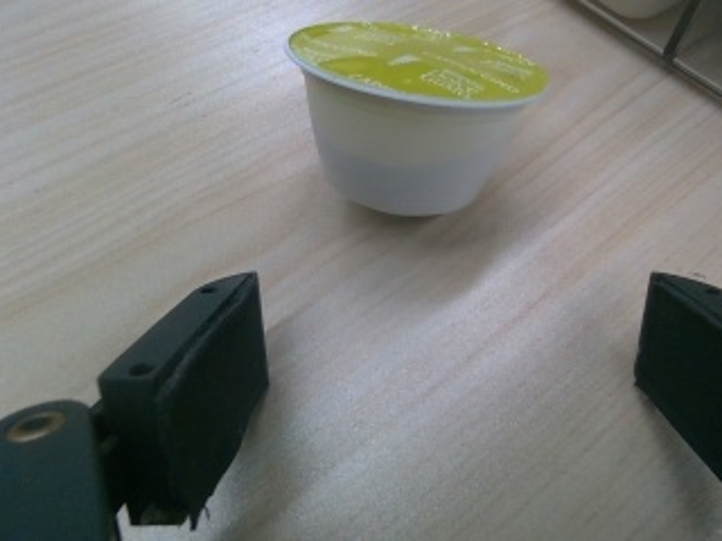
Please tell me the depth of the surface at (145,71) as seen from the camera. In centimeters, please. -> 15.8 cm
How far off is the surface at (183,273) from whoever took this picture? In centimeters, please. -> 12.2 cm
At what distance from the camera does the surface at (229,364) appear? In centimeters, please. -> 7.8 cm
How far does the camera sit from the surface at (386,93)? In centimeters, please. -> 8.4 cm
Need to know if the surface at (170,246) is further from the camera than the surface at (226,91). Write 1 for yes and 0 for no. -> 0
how far between the surface at (170,246) and the surface at (229,364)
In centimeters, please. -> 5.8 cm
Depth of the surface at (495,71) from the viewer? In centimeters, please. -> 9.5 cm
